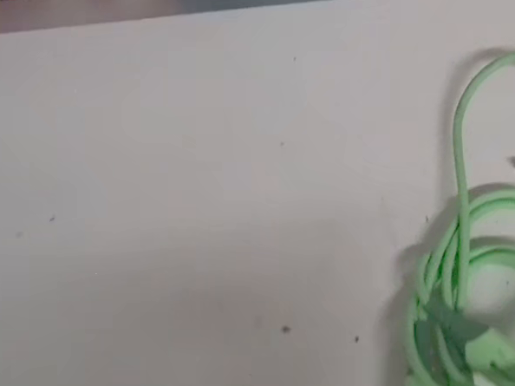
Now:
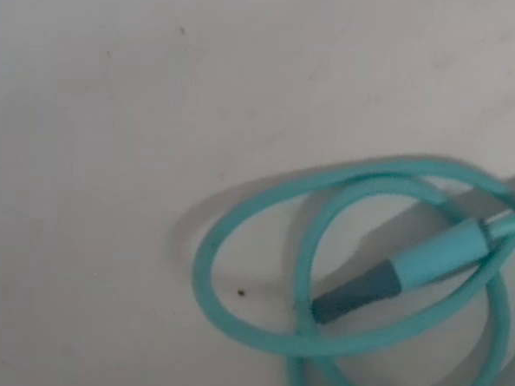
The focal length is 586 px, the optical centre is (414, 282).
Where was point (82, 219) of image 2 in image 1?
out of view
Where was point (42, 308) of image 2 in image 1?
out of view
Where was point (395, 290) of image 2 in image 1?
out of view
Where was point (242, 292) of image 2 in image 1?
out of view
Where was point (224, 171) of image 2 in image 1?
out of view
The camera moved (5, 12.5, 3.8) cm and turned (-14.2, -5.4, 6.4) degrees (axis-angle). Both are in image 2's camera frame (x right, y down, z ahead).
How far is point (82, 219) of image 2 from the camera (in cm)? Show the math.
Same point in image 1: out of view, so can't triangulate
Depth by eye ≈ 13.6 cm
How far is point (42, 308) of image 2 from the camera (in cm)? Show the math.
Same point in image 1: out of view, so can't triangulate
Depth by eye ≈ 13.2 cm
